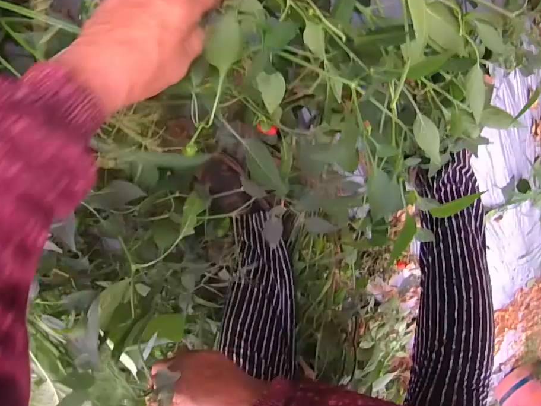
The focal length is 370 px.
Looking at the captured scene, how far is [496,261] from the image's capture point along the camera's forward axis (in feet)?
2.299

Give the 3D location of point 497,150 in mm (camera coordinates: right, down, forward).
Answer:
(393, -85, 533)

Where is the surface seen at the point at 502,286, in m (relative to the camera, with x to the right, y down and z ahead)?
(0.594, 0.206, 0.773)

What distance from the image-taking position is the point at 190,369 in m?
0.306

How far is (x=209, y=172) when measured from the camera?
2.081ft

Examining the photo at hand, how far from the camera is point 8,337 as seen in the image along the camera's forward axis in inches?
5.63

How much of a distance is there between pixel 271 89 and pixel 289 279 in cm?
31.9

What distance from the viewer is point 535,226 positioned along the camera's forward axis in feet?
2.229

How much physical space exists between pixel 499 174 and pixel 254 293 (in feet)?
1.573

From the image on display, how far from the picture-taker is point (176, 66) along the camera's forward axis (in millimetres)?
216

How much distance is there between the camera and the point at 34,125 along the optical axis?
0.460ft

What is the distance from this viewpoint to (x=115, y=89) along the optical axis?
18.4cm

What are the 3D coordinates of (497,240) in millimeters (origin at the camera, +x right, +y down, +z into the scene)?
(486, 77, 664)

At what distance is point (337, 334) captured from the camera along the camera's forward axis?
1.763 ft
